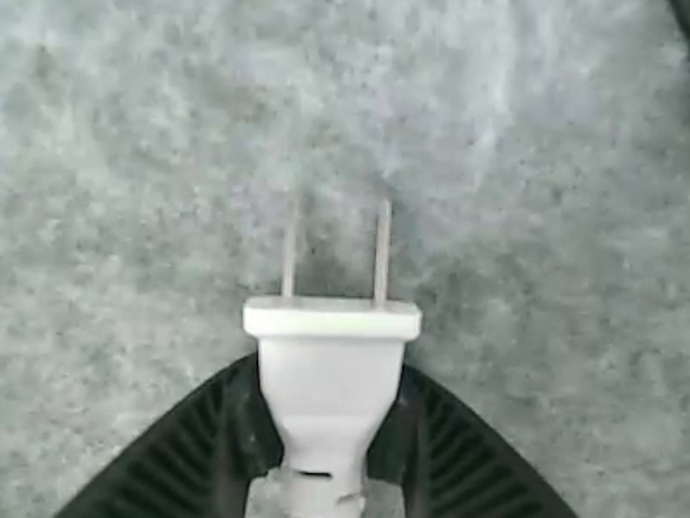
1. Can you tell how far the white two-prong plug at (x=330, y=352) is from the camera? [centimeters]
That's 10.8 cm.
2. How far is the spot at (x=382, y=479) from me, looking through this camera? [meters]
I'd say 0.115 m.
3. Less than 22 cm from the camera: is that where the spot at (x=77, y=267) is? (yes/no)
Yes.
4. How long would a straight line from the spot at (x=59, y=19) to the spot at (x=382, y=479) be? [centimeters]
roughly 7.8 cm
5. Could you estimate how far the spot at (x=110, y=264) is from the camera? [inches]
Close to 4.5 in.
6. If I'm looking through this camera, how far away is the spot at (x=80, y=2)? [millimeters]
Close to 106 mm.
